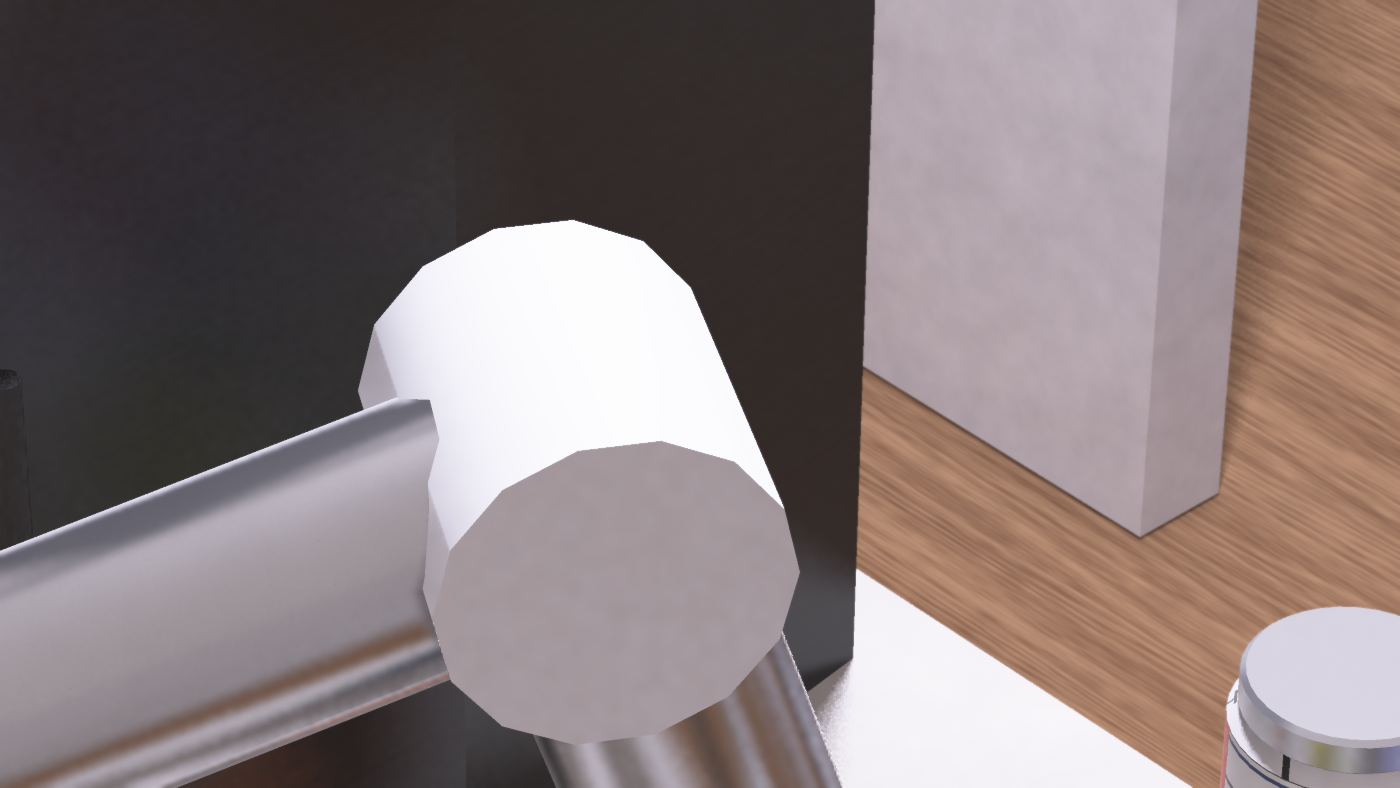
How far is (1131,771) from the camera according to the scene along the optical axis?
2.082 m

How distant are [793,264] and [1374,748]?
28.6 cm

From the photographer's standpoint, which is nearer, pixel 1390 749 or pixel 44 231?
pixel 44 231

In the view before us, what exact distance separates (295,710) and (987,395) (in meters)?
2.347

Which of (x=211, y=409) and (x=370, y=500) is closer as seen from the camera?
(x=370, y=500)

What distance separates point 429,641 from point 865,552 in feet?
7.389

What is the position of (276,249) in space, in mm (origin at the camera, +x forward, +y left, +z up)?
(1751, 136, 46)

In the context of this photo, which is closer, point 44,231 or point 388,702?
point 388,702

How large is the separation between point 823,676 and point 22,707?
0.662 m

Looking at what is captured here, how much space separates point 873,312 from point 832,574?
182.5 centimetres

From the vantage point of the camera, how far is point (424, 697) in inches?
74.99

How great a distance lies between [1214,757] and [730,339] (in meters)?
1.669

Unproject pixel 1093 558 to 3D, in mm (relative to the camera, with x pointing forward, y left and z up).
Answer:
(3773, -272, -114)

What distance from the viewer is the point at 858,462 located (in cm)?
208.4

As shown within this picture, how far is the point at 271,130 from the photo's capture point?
1.726 metres

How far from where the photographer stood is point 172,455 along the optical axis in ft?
5.773

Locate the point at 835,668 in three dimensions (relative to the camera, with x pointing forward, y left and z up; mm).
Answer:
(2131, -53, -107)

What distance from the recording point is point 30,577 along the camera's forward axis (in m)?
1.523

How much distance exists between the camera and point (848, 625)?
83.69 inches

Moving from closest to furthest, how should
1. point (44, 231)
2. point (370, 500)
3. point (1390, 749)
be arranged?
point (370, 500) → point (44, 231) → point (1390, 749)

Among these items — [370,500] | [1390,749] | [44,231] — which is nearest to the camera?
[370,500]

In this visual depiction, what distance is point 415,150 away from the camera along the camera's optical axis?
1777 mm

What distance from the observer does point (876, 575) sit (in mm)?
3754
